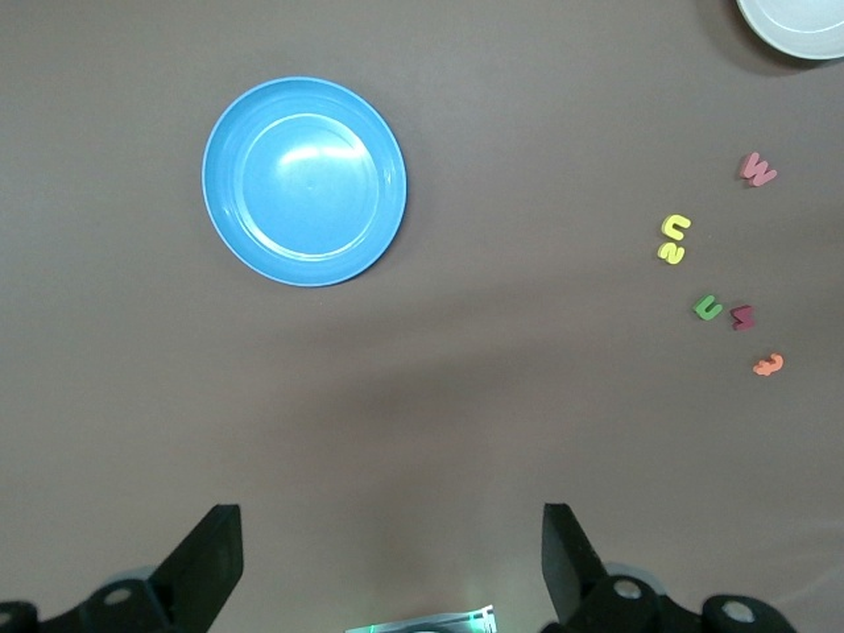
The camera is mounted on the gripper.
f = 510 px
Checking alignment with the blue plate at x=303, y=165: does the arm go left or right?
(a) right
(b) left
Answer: (b)
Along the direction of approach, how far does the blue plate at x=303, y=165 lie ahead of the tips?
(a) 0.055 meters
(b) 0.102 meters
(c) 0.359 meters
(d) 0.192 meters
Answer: (c)
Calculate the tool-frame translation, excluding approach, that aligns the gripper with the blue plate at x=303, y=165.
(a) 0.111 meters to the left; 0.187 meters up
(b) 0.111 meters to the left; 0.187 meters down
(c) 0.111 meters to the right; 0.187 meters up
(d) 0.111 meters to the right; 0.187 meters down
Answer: (a)
